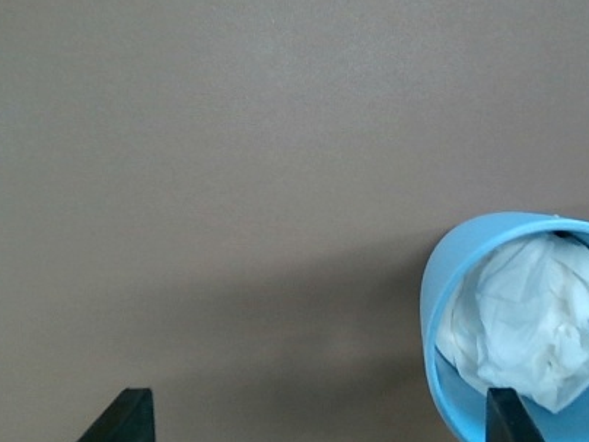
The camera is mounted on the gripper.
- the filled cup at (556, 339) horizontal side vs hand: right
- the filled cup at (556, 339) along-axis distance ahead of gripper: 3.9 centimetres
